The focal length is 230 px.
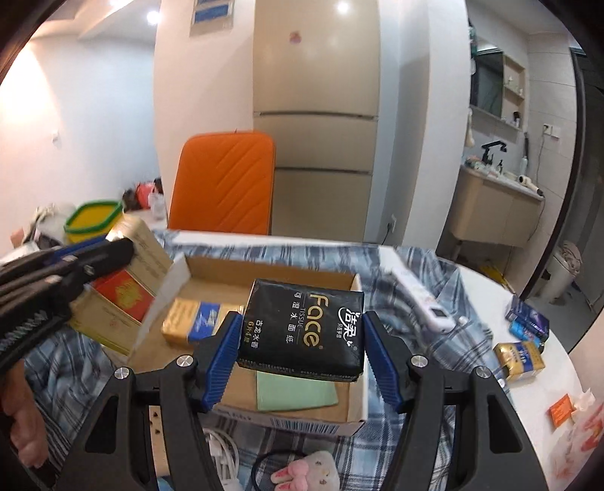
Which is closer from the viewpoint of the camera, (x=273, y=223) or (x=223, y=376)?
(x=223, y=376)

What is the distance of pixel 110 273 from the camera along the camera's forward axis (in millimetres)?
102

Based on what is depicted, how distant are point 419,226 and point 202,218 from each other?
41.32 inches

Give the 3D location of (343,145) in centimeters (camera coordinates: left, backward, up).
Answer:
(-17.3, -87.6, 45.3)

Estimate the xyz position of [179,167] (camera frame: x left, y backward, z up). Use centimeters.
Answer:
(37.8, -61.1, 27.2)

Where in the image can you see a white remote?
[422, 298]

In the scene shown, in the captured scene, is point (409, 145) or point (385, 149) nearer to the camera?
point (409, 145)

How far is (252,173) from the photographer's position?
529 mm

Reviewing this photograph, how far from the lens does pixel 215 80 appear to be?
110.7 cm

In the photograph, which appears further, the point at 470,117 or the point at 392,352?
the point at 470,117

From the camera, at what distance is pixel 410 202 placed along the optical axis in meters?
1.091

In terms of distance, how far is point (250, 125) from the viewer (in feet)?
4.231

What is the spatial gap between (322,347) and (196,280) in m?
0.260

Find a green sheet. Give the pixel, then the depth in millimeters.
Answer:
(295, 393), 177 millimeters

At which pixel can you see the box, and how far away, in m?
[355, 400], 0.155 m

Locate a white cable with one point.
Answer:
(223,453)

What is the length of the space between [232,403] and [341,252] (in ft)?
0.952

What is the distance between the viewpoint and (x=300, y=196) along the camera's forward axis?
1.017m

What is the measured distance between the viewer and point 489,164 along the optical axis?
45.75 inches

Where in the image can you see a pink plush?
(305, 474)

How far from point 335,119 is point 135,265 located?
91.7 cm

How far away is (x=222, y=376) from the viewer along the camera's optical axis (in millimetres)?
79
